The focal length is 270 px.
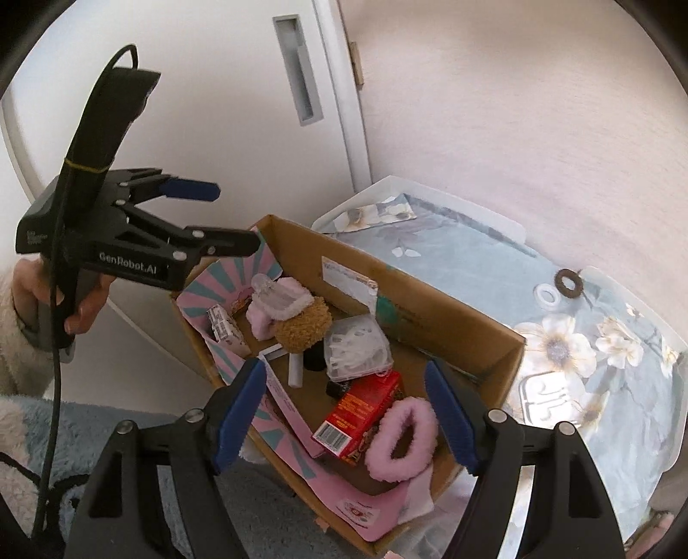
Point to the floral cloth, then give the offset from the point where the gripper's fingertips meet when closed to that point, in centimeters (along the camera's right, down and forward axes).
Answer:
(473,267), offset (17.0, -6.0, 18.0)

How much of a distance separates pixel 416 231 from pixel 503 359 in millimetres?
246

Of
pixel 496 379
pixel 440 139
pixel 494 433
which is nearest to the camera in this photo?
pixel 494 433

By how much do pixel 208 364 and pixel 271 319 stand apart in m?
0.098

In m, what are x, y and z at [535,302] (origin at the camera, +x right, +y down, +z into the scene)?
(0.235, 0.020, 0.254)

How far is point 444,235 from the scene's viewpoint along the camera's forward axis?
357mm

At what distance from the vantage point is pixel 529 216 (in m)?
0.287

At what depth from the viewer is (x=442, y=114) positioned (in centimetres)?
29.5

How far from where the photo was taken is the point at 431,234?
1.192 feet

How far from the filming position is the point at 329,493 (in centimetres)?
13.7

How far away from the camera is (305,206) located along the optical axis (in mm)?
439

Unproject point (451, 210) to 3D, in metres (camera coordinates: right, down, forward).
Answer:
(0.172, -0.115, 0.373)

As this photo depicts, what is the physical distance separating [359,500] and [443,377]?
5.74 inches

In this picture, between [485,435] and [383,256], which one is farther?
[383,256]

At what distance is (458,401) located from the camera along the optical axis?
7.8 centimetres

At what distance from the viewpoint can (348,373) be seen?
0.205m

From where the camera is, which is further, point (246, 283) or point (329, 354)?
point (246, 283)

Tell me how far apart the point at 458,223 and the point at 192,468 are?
413 mm
